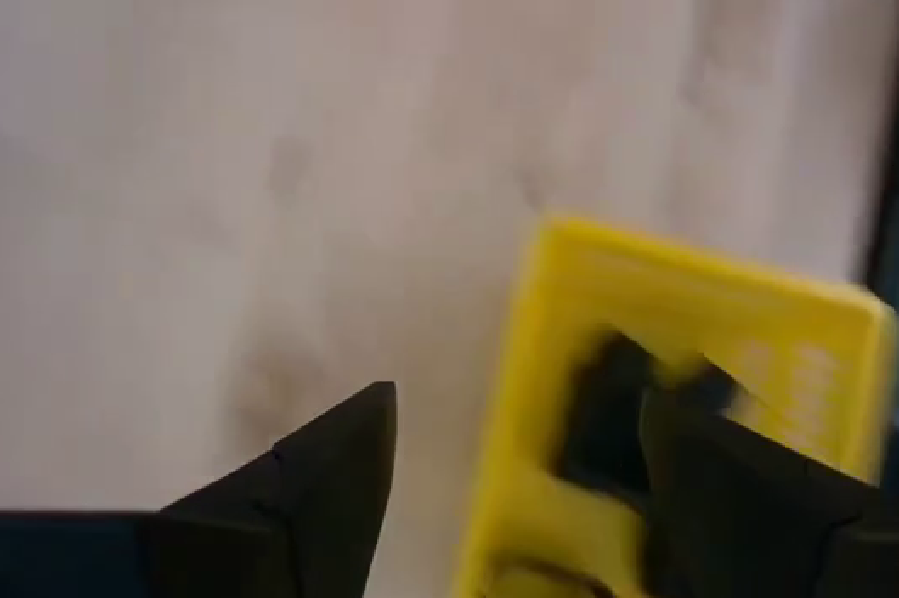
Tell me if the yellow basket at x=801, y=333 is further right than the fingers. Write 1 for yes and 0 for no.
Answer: 1
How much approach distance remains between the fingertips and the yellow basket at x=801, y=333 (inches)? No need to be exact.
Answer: 3
